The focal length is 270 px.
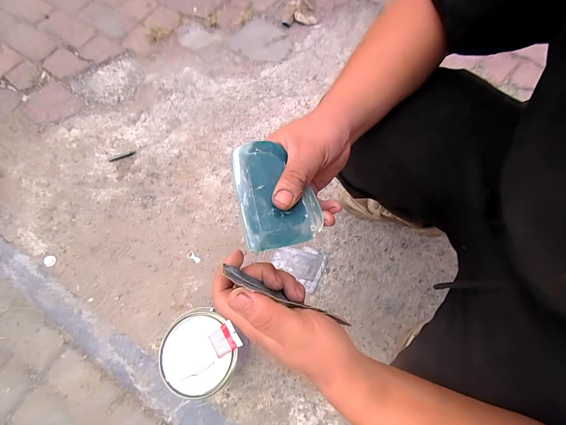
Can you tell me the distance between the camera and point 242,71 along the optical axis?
921 millimetres

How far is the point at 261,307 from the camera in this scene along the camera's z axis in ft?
0.617

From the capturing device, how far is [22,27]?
42.58 inches

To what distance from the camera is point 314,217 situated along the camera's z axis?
0.767 feet

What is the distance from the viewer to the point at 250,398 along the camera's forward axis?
64.0cm

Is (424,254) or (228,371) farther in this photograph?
(424,254)

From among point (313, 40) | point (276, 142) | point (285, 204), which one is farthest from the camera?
point (313, 40)

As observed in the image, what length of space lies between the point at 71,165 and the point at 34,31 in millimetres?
673

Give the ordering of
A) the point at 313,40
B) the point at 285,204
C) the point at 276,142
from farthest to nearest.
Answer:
the point at 313,40 > the point at 276,142 > the point at 285,204

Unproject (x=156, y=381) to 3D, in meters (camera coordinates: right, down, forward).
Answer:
(-0.309, 0.413, 0.657)

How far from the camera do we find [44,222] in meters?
0.799

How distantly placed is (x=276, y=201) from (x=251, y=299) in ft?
0.254

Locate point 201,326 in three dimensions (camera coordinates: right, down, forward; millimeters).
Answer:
(-165, 231, 545)

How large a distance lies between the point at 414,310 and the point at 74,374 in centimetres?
87.4

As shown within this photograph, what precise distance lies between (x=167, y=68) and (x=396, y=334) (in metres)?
1.156

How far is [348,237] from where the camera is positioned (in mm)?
756

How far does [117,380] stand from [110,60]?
1.073m

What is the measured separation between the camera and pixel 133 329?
0.693 metres

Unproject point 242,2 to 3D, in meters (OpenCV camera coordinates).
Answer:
(-0.159, -0.825, 1.059)

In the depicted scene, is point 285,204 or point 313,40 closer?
point 285,204

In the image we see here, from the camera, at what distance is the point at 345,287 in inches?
28.19

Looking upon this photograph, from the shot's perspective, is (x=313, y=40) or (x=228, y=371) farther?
(x=313, y=40)

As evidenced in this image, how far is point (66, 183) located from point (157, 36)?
25.47 inches
